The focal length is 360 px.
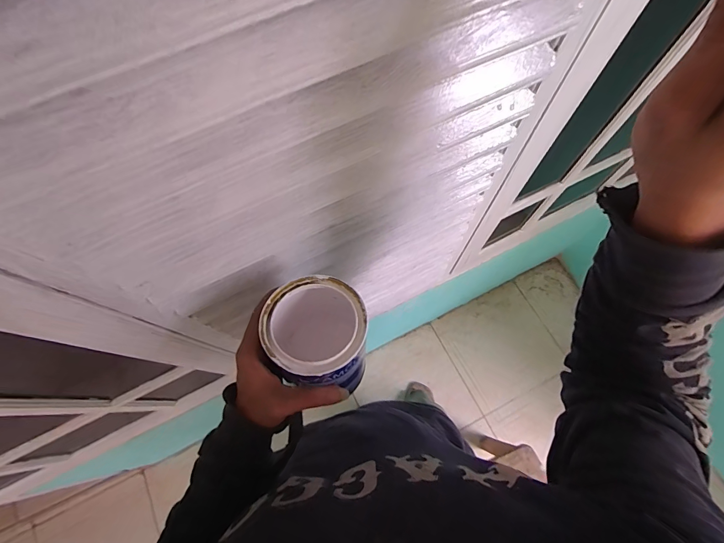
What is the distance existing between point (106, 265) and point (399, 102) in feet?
0.85

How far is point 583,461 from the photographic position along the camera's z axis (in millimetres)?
255

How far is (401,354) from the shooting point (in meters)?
1.37

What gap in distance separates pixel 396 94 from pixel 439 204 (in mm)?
216

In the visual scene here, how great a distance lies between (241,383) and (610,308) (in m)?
0.33

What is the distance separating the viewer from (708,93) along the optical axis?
145 mm

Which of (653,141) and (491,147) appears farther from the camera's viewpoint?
(491,147)

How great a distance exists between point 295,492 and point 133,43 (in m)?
0.33

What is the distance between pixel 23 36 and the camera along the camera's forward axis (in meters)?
0.14

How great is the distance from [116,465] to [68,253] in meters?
1.45

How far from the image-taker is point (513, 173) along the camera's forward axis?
0.50 meters

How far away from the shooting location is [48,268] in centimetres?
25.8

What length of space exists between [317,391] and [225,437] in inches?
4.54

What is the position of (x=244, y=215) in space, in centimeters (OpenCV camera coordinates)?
(-9.8, -4.6, 29.9)

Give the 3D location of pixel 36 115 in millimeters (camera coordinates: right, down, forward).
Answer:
(-151, -73, 166)

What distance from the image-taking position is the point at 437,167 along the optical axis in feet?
1.24

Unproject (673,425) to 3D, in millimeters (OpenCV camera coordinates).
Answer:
(225, 111, 258)

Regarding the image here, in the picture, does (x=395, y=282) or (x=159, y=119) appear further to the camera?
(x=395, y=282)

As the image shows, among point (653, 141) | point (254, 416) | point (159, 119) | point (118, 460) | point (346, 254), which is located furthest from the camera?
point (118, 460)

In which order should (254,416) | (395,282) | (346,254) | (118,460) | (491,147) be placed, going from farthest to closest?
(118,460) > (395,282) > (346,254) > (491,147) > (254,416)

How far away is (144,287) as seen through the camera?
0.32m

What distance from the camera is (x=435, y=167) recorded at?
0.38m

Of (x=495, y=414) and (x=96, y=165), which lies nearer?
(x=96, y=165)
